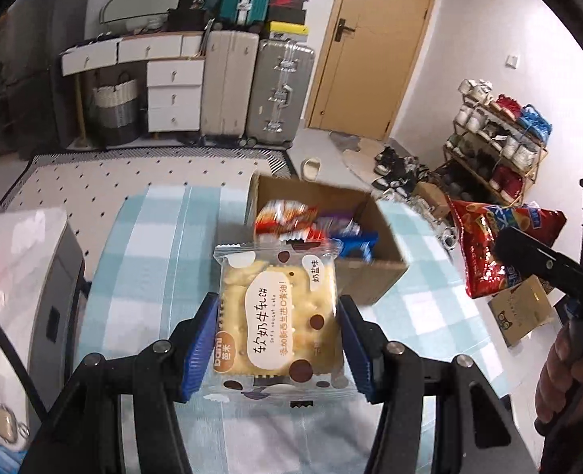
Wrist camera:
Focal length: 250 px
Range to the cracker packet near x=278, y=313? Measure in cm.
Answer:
11.8 cm
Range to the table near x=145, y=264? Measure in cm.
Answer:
36.3 cm
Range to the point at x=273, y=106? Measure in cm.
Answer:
193.8 cm
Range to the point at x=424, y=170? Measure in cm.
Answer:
241.5 cm
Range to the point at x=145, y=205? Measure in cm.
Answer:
45.9 cm
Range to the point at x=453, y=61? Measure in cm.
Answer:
198.1 cm
